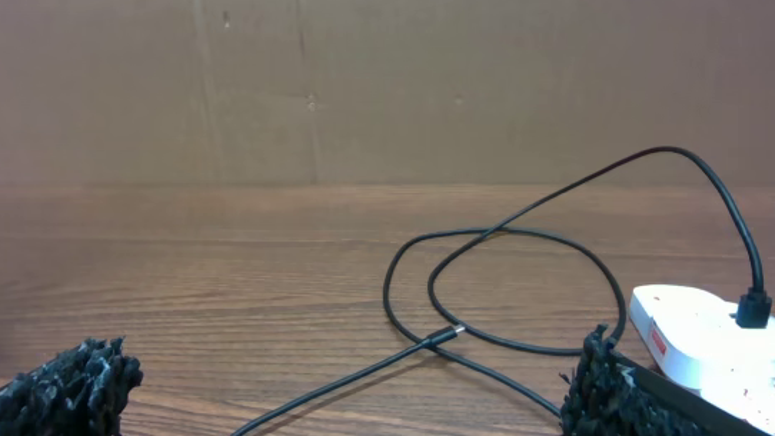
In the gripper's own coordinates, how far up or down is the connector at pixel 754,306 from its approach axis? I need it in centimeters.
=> down 9.5
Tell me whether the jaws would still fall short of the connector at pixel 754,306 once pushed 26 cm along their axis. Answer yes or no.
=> no
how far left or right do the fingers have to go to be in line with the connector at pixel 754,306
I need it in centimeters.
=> right 22.9
